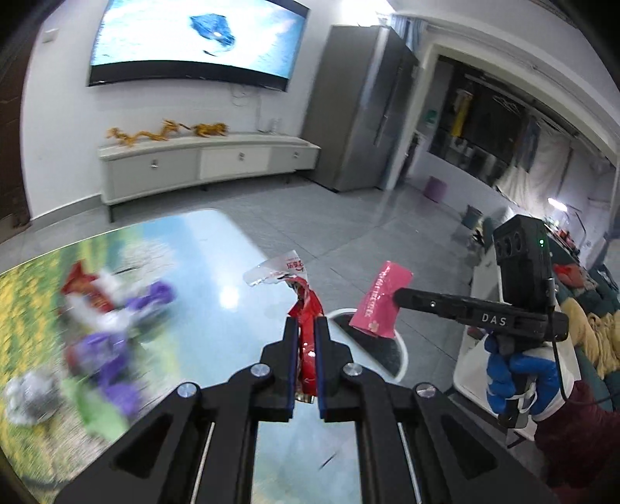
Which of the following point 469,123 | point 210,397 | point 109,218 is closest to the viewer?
point 210,397

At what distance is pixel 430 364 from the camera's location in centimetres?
83.7

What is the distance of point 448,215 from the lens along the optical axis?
2.93 metres

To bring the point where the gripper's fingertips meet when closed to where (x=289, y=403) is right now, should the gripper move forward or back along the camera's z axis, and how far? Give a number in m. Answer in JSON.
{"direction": "back", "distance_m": 0.066}

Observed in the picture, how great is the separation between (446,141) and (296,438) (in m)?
4.28

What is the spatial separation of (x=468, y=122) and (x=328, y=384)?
4096 millimetres

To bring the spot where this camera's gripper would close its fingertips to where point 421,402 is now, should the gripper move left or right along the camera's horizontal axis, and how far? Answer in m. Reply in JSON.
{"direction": "right", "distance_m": 0.036}

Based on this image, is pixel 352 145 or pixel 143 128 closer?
pixel 143 128

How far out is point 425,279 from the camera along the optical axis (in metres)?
1.37

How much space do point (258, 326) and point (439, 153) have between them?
13.707 feet

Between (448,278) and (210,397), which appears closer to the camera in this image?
(210,397)

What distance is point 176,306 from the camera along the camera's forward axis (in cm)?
26.7

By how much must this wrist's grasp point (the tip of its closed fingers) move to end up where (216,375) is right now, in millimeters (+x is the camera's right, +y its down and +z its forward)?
(-94, 84, 84)

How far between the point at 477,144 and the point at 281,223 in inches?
132.89

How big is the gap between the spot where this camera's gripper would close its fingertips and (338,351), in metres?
0.04

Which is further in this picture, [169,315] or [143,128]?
[143,128]

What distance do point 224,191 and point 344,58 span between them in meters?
1.61

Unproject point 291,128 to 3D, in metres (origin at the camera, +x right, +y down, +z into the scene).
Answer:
(-0.143, -1.279, 2.046)

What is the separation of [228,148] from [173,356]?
151.0 cm

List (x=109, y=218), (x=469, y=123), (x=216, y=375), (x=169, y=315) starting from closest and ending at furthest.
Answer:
(x=216, y=375)
(x=169, y=315)
(x=109, y=218)
(x=469, y=123)

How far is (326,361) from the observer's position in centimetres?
8.1

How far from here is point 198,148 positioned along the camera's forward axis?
4.049 feet

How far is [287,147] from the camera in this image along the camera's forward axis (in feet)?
5.86

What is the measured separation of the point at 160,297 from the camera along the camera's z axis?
0.763 ft

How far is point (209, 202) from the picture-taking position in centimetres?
145.9

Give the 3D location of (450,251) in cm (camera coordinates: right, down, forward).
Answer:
(129.4, -8.4, 186.8)

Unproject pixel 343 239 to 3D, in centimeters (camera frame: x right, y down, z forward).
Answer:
(22.9, -13.5, 148.9)
